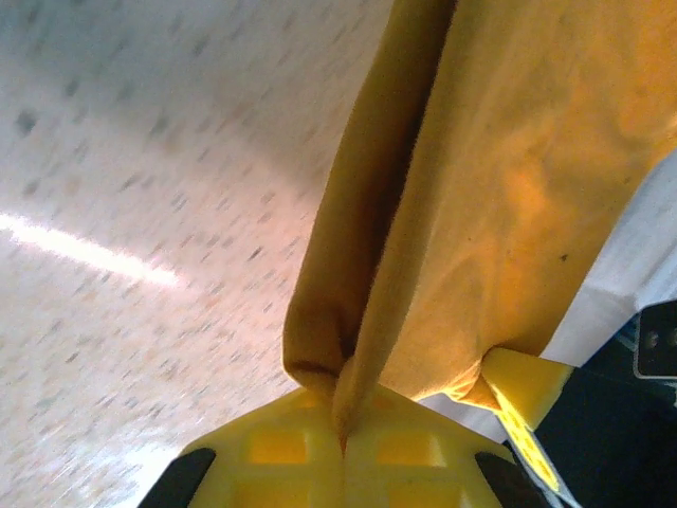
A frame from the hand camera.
What is the depth value of the point at (21, 221)?
a: 6cm
b: 10cm
c: 16cm
d: 3cm
b
What is the depth value of the point at (494, 217)?
a: 16cm
b: 9cm
a
What is the depth value of the point at (478, 171)?
a: 28cm
b: 8cm
c: 53cm
d: 15cm
d
What is the depth value of the point at (354, 467)?
a: 19cm
b: 35cm
c: 11cm
d: 6cm
d
